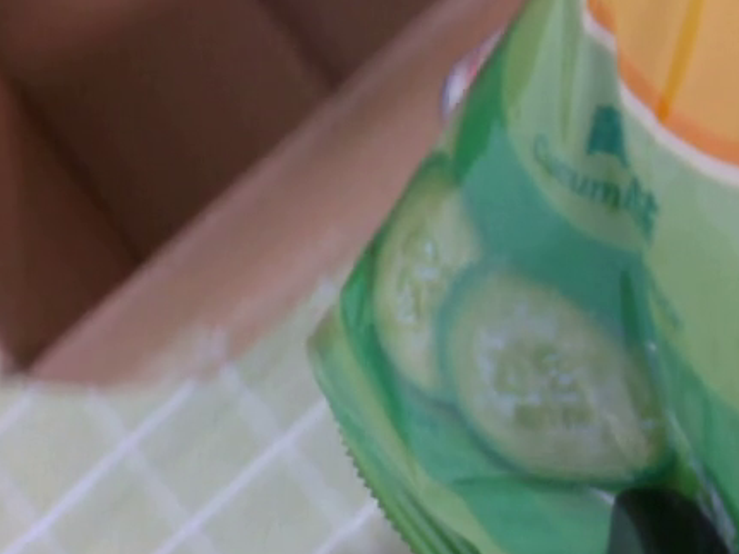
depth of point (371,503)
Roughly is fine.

39 cm

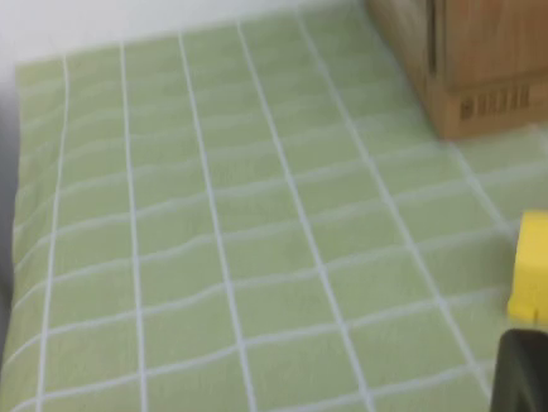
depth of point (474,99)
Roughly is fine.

43 cm

